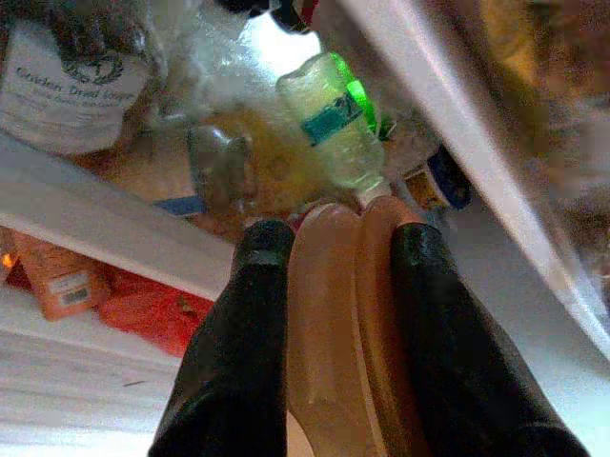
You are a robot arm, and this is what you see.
Query: Are the camera and the tan container seen at (334, 324) separated by more than 0.19 metres? True or false?
Result: False.
Query: Depth of the spot at pixel (79, 233) minus depth of the spot at pixel (377, 424) in m?
Result: 0.090 metres.
Query: The tan container seen at (334, 324) to the spot at pixel (377, 424), how far in m?
Result: 0.020 metres.
